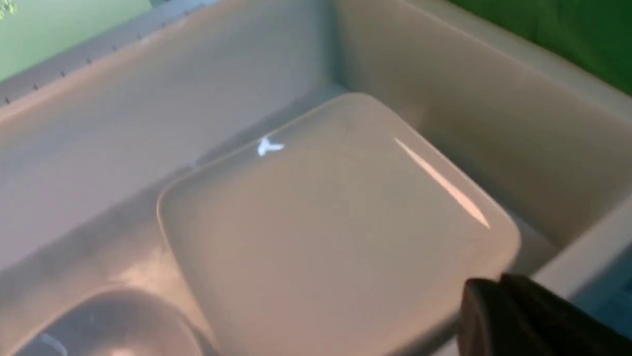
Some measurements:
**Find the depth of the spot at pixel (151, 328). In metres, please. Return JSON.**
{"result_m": 0.301}

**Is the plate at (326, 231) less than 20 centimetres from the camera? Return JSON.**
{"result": false}

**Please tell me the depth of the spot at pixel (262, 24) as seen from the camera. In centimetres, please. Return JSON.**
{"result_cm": 47.0}

